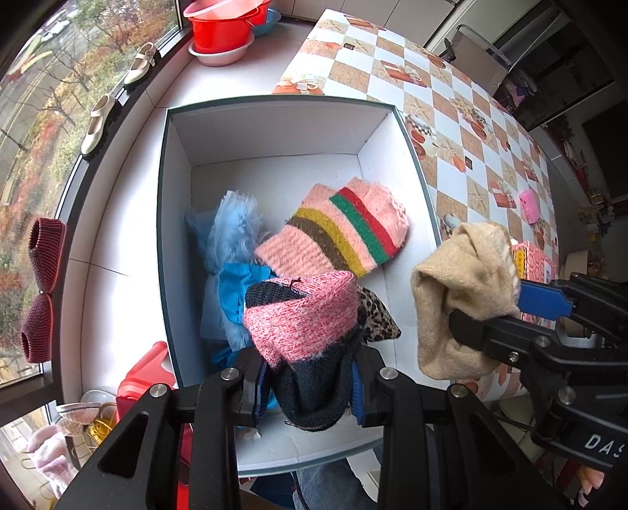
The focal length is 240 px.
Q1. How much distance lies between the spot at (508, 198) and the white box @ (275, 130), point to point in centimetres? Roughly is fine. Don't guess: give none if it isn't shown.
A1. 46 centimetres

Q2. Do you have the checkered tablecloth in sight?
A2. yes

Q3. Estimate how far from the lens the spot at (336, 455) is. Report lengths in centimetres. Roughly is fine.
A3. 13 centimetres

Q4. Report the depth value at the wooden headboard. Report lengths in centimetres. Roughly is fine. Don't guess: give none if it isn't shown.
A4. none

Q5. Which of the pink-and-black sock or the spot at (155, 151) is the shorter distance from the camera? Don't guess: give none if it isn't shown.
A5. the pink-and-black sock

